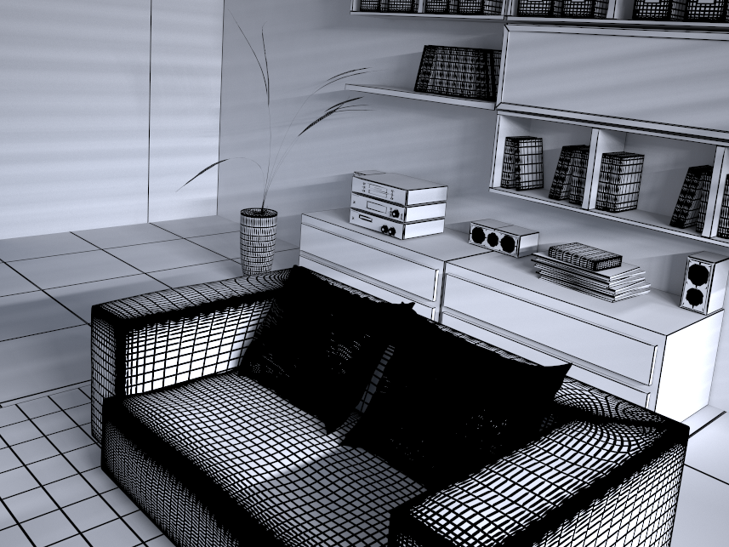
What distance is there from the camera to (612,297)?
322cm

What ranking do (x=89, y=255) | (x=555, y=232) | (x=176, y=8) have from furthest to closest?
(x=176, y=8) → (x=89, y=255) → (x=555, y=232)

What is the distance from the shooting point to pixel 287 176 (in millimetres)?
5406

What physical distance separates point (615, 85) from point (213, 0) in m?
3.59

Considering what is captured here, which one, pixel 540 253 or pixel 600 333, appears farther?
pixel 540 253

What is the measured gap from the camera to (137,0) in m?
5.23

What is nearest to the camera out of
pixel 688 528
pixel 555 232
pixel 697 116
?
pixel 688 528

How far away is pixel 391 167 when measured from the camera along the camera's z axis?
4606 mm

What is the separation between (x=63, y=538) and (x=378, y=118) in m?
3.07

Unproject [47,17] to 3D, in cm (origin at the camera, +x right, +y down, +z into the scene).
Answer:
(-209, -168, 486)

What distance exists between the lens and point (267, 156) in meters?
5.55

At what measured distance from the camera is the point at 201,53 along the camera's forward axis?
5.67 metres

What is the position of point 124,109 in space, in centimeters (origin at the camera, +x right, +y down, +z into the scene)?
(-174, -119, 540)

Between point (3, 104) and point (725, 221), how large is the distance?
432cm

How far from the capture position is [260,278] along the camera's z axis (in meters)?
2.87

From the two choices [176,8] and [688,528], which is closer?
[688,528]

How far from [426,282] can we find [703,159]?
1.40 m

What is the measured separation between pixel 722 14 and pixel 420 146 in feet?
6.44

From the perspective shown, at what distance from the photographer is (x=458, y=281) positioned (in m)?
3.59

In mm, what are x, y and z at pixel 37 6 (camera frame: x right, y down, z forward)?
(-2130, -1738, 4804)

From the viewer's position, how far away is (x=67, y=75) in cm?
506

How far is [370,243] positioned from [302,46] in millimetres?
1802

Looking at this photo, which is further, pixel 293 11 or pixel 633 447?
pixel 293 11
